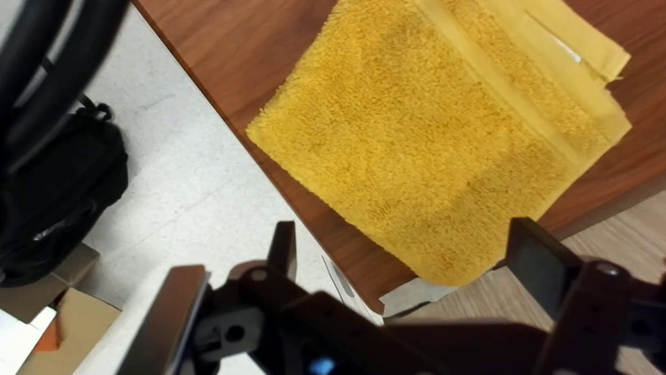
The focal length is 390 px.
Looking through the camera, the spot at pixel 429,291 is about 306 mm away.
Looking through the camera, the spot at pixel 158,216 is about 1118 mm away.
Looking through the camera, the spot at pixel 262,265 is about 119 mm away.
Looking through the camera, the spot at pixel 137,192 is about 1089 mm away.
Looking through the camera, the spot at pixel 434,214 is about 259 mm away.
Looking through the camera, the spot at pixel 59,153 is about 864 mm away.
